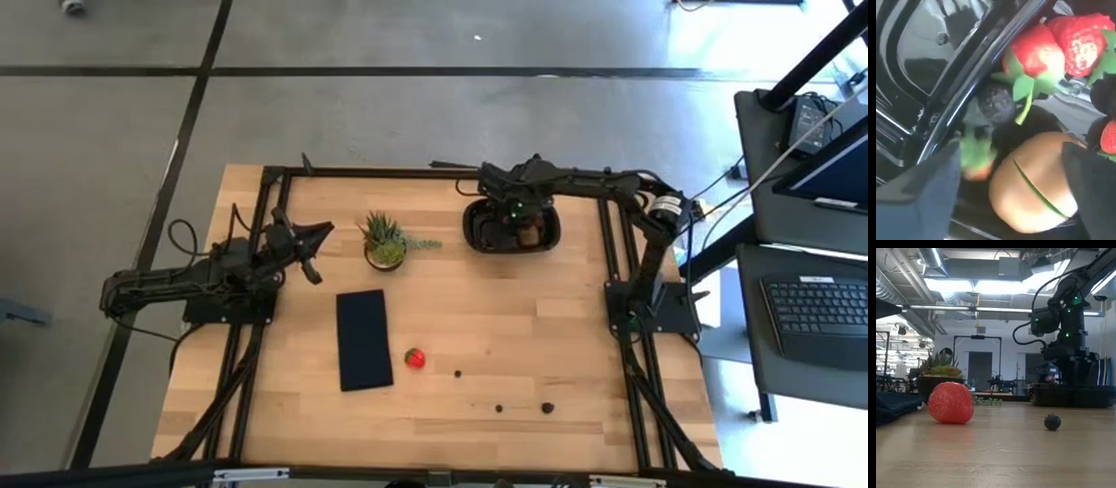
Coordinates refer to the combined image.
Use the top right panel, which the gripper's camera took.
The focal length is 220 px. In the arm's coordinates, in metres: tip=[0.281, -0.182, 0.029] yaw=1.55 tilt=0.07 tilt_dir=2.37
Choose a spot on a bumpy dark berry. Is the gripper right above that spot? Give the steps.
Bumpy dark berry: pixel (994, 103)
Going straight down, the gripper lands at: (1006, 138)
Error right in the image ~ -0.009 m
Error up in the image ~ 0.026 m
Image right, in the arm's axes = (cos(yaw), sin(yaw)) = (cos(1.55), sin(1.55)) = (0.021, 1.000)
Image up, in the arm's axes = (-sin(yaw), cos(yaw)) = (-1.000, 0.021)
Move = error right * image right + error up * image up = -0.009 * (0.021, 1.000) + 0.026 * (-1.000, 0.021) = (-0.026, -0.008) m
Goal = tip + move = (0.281, -0.182) + (-0.026, -0.008) = (0.255, -0.190) m
Distance to move = sqrt((-0.026)**2 + (-0.008)**2) = 0.027 m
Lined up (within 0.02 m)? 0.027 >= 0.02, so no
